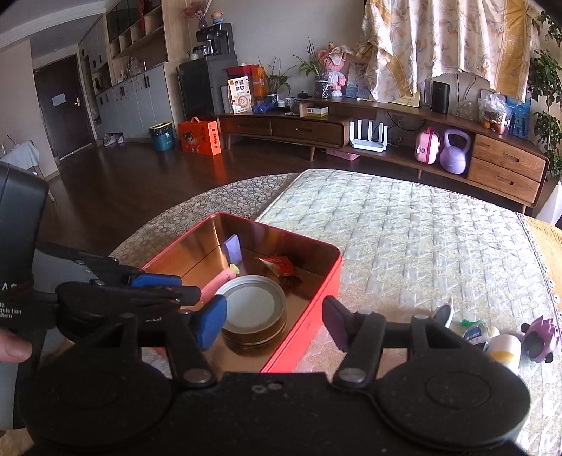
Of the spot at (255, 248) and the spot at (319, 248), the spot at (255, 248) is lower.
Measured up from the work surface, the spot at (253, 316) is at 1.2 inches.
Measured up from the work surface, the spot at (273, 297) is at 1.2 inches.
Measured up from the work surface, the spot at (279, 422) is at 7.3 inches.
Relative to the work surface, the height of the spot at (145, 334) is 6.7 inches.
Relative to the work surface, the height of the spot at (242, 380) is 7.1 inches.
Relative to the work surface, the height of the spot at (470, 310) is 0.0 inches.
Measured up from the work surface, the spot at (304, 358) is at 0.0 inches.
